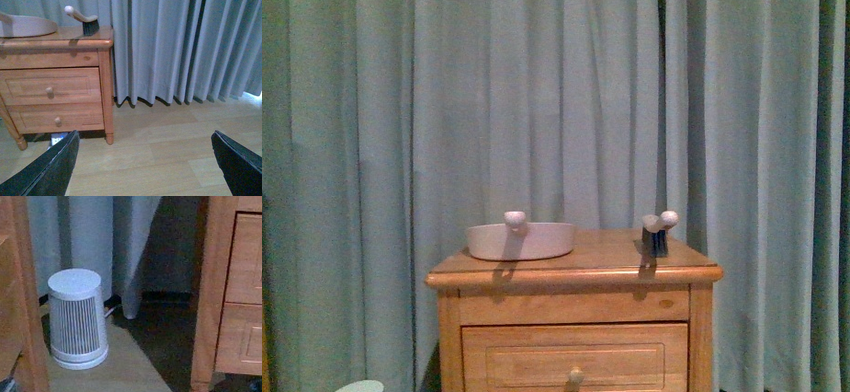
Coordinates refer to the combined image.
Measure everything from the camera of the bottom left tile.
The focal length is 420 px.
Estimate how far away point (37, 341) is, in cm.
64.9
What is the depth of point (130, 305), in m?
1.058
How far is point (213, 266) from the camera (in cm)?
66.3
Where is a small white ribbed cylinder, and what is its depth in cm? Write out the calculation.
Pixel: (78, 318)
Edge pixels: (71, 268), (81, 369)
Size in the image = √((81 − 71)² + (369 − 268)²) = 101 px
Actual size ≈ 22.8 cm
Depth = focal length × actual size / size in the image = 420 × 22.8 / 101 = 94.8 cm
